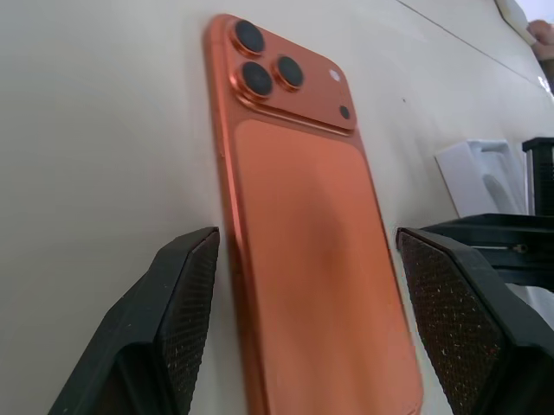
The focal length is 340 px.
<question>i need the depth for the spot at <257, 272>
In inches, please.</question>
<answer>4.0</answer>
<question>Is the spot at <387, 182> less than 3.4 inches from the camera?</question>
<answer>No.</answer>
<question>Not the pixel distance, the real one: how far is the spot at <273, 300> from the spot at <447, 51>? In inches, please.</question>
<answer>12.2</answer>
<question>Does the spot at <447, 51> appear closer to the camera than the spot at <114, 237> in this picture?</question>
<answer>No.</answer>
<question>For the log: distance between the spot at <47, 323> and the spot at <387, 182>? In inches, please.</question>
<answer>6.0</answer>
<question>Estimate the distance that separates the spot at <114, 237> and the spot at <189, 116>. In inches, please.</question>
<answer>1.9</answer>
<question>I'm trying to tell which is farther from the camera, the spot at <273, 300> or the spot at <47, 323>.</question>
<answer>spot at <273, 300></answer>
